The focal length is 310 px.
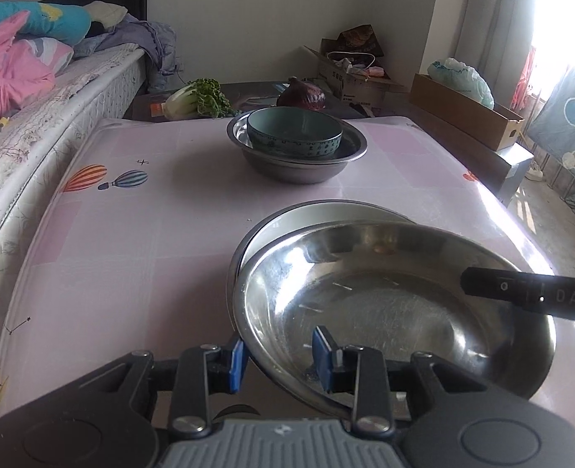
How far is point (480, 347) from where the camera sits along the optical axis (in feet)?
0.531

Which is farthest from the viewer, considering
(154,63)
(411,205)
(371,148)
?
(154,63)

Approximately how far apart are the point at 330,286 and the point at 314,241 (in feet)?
0.105

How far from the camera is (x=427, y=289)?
19.9 centimetres

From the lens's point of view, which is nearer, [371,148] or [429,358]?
[429,358]

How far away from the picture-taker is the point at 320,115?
0.388 metres

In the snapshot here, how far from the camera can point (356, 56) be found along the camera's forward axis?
4.944ft

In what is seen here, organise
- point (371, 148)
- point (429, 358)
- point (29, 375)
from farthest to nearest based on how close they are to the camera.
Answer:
point (371, 148) > point (29, 375) > point (429, 358)

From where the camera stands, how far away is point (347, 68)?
4.805 feet

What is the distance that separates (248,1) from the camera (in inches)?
54.64

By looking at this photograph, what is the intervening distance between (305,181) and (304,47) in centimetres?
168.9

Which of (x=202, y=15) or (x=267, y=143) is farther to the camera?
(x=202, y=15)

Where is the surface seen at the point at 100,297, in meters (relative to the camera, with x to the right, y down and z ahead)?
(-0.151, 0.049, 0.216)

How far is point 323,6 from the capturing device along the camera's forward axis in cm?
148.3

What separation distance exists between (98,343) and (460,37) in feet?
5.861

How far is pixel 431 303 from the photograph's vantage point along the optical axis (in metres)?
0.191

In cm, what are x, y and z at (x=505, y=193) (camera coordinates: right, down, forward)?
(77.3, -16.1, 90.5)

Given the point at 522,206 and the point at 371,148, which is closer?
the point at 371,148

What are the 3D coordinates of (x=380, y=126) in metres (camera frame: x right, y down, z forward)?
(0.170, -0.201, 0.536)

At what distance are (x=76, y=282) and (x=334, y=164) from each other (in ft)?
0.897

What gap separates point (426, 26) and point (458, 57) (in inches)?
9.28

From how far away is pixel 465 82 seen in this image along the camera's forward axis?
2.889ft

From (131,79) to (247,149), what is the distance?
45.14 inches
